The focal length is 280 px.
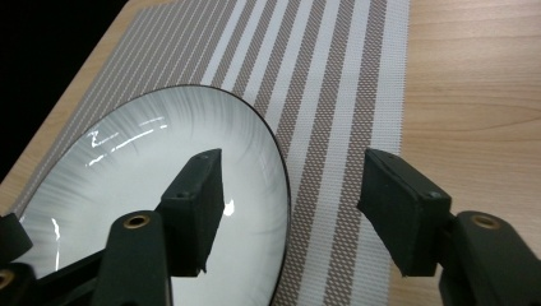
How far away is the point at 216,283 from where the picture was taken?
0.14 metres

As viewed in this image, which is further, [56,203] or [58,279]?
[56,203]

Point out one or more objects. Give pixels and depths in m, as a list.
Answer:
- plate [160, 160]: 0.197 m

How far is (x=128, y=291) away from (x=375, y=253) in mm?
104

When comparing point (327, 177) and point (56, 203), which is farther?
point (56, 203)

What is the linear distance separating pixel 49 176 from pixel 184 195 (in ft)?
0.56

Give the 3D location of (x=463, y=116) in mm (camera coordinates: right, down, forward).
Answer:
(96, -18, 135)

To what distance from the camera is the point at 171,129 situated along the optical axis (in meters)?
0.19

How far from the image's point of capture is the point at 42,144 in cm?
27.3

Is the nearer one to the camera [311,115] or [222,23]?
[311,115]

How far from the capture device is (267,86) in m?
0.19

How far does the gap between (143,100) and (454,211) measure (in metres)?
0.19

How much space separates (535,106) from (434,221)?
10.6 cm

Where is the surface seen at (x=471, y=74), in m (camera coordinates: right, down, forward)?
(0.106, -0.041, 0.144)

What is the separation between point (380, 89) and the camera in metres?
0.16

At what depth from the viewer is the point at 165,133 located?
0.640 feet

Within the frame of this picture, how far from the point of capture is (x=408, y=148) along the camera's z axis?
5.43 inches

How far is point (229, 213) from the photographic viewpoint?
158mm
